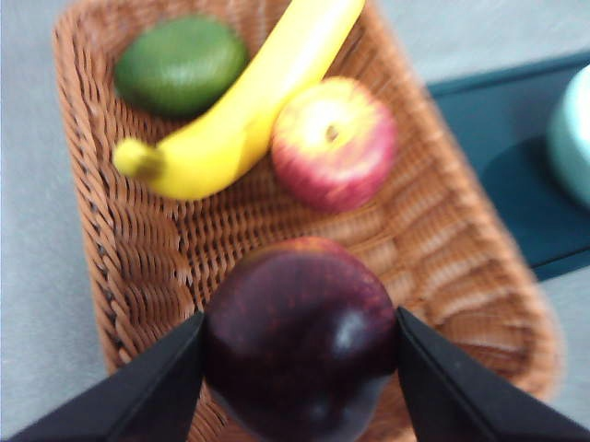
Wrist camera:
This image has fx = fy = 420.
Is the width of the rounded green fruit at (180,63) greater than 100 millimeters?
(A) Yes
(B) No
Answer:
B
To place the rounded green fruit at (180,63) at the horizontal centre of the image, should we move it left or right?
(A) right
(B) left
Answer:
A
